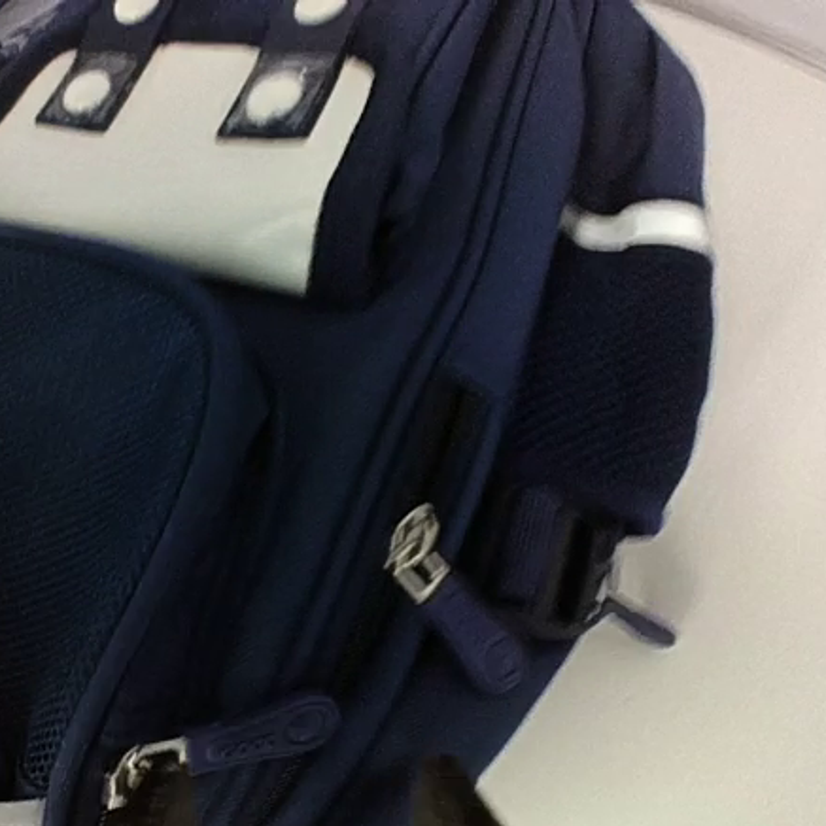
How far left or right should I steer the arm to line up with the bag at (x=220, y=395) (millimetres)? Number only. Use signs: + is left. 18
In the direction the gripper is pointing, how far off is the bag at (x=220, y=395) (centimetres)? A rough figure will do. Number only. 4
